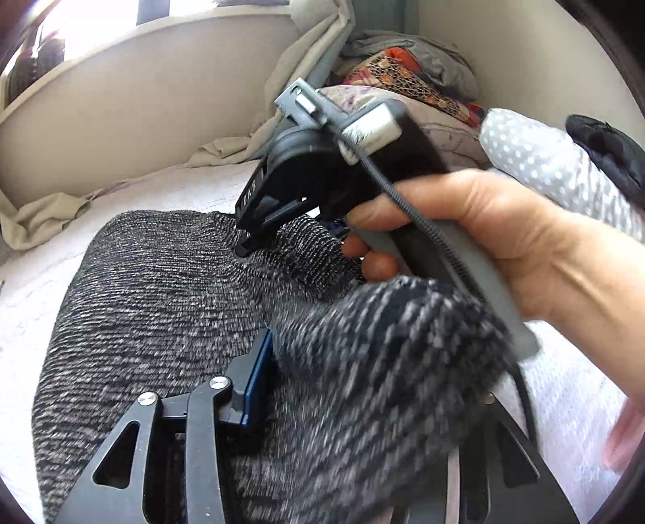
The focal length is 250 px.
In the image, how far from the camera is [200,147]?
2.071ft

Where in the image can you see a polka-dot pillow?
(556,165)

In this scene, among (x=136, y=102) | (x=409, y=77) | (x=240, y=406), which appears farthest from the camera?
(x=136, y=102)

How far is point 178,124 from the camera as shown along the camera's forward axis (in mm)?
554

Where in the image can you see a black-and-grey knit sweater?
(161, 306)

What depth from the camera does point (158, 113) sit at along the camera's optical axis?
1.642 feet

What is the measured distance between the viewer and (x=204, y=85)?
0.510 metres

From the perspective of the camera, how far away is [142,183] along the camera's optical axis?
0.543m

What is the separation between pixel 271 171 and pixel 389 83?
509mm

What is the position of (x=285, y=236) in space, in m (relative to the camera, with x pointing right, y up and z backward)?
(-0.017, 0.021, -0.137)

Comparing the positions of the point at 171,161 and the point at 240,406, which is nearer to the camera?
the point at 240,406

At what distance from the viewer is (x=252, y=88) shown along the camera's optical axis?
58.2 centimetres

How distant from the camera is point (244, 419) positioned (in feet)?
0.197

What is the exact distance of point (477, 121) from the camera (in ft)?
1.472

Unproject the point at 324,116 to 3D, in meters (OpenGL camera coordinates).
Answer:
(0.004, 0.069, -0.093)

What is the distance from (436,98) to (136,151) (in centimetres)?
82.5

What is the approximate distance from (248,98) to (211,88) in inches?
4.87

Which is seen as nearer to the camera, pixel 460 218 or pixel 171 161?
pixel 460 218

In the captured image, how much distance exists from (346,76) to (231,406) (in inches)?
26.67
